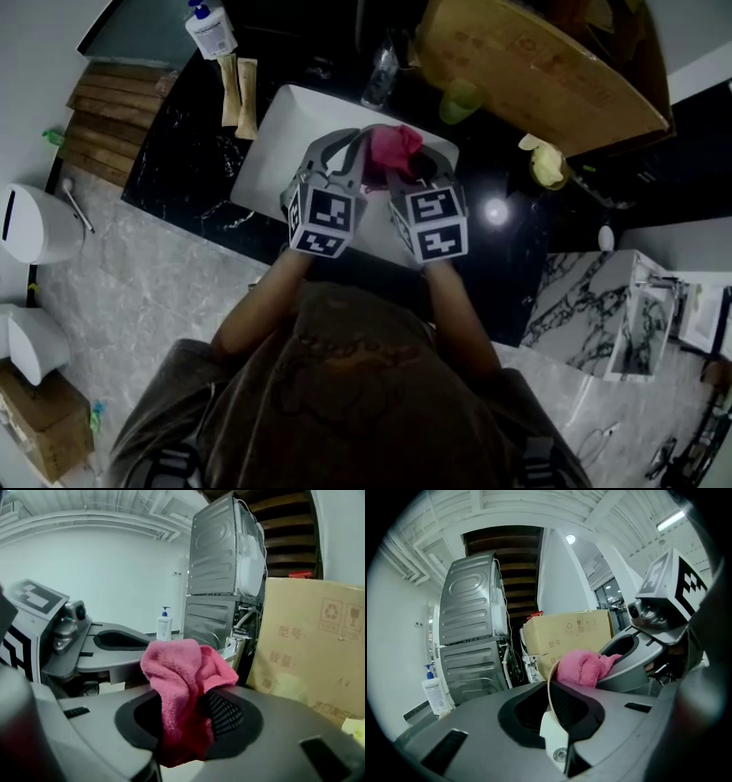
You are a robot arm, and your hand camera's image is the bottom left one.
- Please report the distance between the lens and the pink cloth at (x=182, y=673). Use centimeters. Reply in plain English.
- The z-distance from the camera to the pink cloth at (x=182, y=673) is 8.7cm.
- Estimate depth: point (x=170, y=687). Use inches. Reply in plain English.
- In this image, the depth of point (x=170, y=687) is roughly 3.2in.
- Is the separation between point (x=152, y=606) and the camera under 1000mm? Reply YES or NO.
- NO
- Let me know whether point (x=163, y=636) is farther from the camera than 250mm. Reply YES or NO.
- YES
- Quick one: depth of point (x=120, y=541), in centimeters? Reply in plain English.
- Point (x=120, y=541) sits 141.3cm from the camera.
